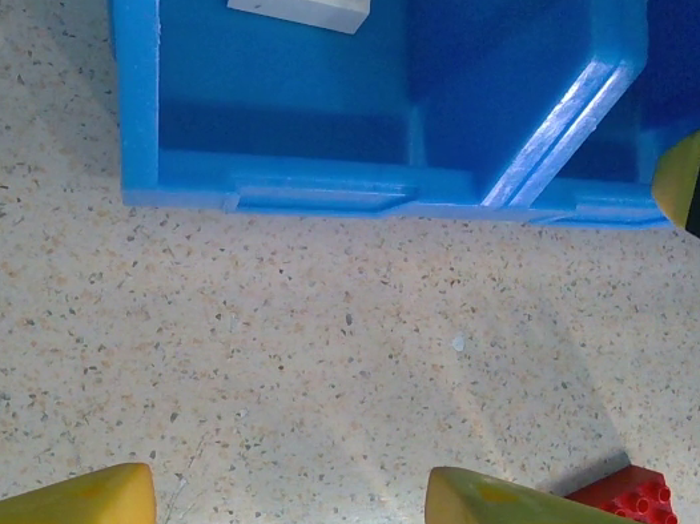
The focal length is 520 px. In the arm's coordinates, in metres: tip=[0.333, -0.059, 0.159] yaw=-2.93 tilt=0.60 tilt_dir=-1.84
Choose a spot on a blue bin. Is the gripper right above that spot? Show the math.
Blue bin: at (475, 101)
Going straight down, the gripper lands at: (192, 395)
Gap right in the picture ≈ 0.110 m
Gap up in the picture ≈ 0.127 m
Picture right, in the arm's axes = (cos(yaw), sin(yaw)) = (cos(-2.93), sin(-2.93)) = (-0.978, -0.210)
Picture up, in the arm's axes = (-sin(yaw), cos(yaw)) = (0.210, -0.978)
Move = gap right × picture right + gap up × picture up = 0.110 × (-0.978, -0.210) + 0.127 × (0.210, -0.978) = (-0.081, -0.147) m
Target = tip + move = (0.333, -0.059) + (-0.081, -0.147) = (0.252, -0.206) m
Length of the move = √((-0.081)² + (-0.147)²) = 0.168 m
Lined up (within 0.02 m)? 0.168 ≥ 0.02, so no
